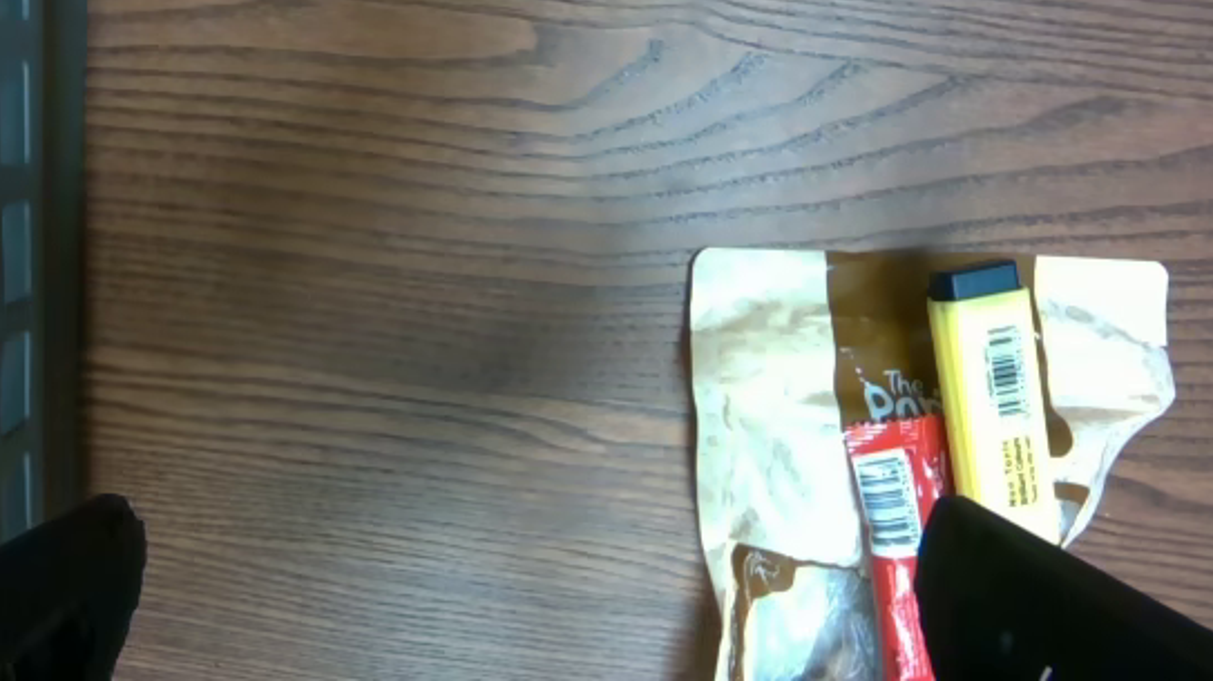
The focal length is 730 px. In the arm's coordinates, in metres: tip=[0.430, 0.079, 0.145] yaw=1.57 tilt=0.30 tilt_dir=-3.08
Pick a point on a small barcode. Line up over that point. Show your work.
Small barcode: at (1004, 338)
Where the gripper would land: (520, 308)
Gap right in the image ≈ 0.136 m
Gap up in the image ≈ 0.002 m
Image right, in the arm's axes = (cos(yaw), sin(yaw)) = (cos(1.57), sin(1.57)) = (0.001, 1.000)
Image up, in the arm's axes = (-sin(yaw), cos(yaw)) = (-1.000, 0.001)
Move = gap right × image right + gap up × image up = 0.136 × (0.001, 1.000) + 0.002 × (-1.000, 0.001) = (-0.002, 0.136) m
New position = tip + move = (0.430, 0.079) + (-0.002, 0.136) = (0.428, 0.215) m
Distance to move = √((-0.002)² + 0.136²) = 0.136 m
Lined up before the move (within 0.02 m)? 0.136 ≥ 0.02, so no
